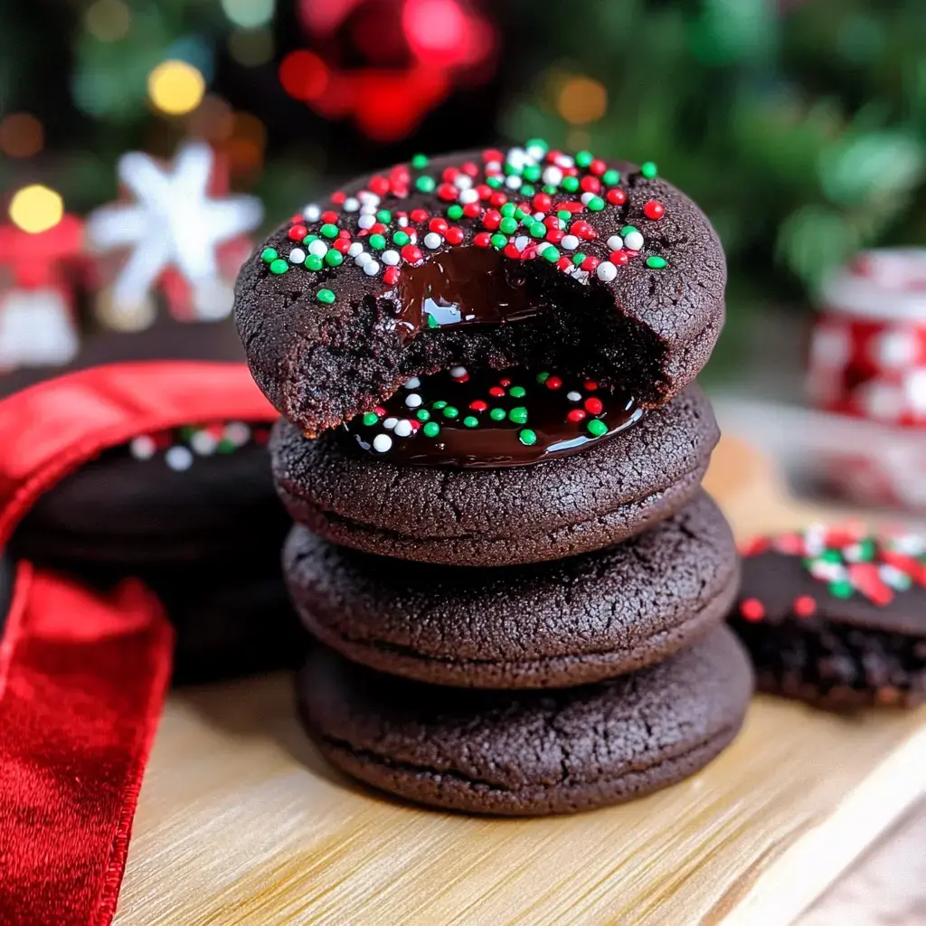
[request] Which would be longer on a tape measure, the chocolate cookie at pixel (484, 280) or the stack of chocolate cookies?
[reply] stack of chocolate cookies
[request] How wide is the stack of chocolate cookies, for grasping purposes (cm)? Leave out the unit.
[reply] 6.2
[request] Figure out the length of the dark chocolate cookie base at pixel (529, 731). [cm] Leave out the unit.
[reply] 6.3
